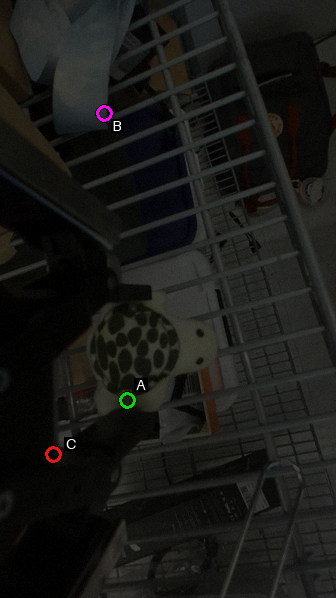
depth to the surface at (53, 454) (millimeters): 102
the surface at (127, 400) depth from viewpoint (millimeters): 164
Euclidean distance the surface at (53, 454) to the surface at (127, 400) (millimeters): 64
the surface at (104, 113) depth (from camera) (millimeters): 198
